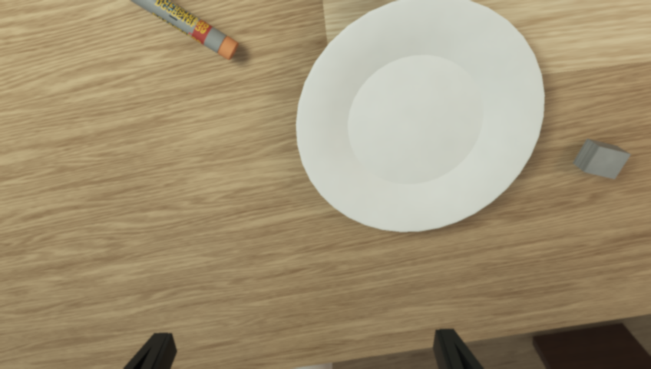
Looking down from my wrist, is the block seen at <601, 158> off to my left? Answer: no
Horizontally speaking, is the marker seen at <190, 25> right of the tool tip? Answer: no
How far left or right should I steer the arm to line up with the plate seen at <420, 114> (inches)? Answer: right by 3.6 inches
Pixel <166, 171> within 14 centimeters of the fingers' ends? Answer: no
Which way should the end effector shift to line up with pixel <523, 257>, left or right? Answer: right
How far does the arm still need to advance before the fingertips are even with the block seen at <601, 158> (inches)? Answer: 9.4 inches
